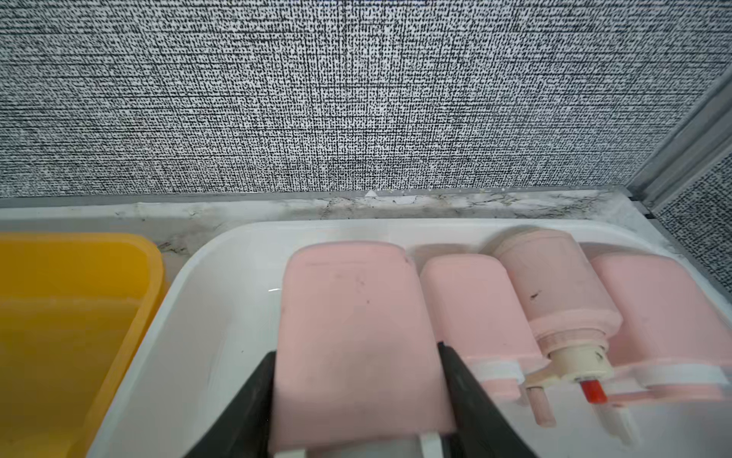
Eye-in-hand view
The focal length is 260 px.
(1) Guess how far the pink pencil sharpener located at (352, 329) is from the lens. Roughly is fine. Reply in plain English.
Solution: From the lens, the pink pencil sharpener located at (352, 329) is about 8 cm away.
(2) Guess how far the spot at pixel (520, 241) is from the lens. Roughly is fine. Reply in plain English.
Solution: From the lens, the spot at pixel (520, 241) is about 18 cm away.
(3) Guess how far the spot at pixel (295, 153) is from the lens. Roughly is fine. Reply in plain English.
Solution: From the lens, the spot at pixel (295, 153) is about 32 cm away.
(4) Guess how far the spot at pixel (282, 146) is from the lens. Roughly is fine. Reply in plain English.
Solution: From the lens, the spot at pixel (282, 146) is about 32 cm away.
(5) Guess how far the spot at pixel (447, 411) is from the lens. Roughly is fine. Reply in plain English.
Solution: From the lens, the spot at pixel (447, 411) is about 7 cm away.
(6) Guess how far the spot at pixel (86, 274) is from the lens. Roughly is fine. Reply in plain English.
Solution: From the lens, the spot at pixel (86, 274) is about 21 cm away.
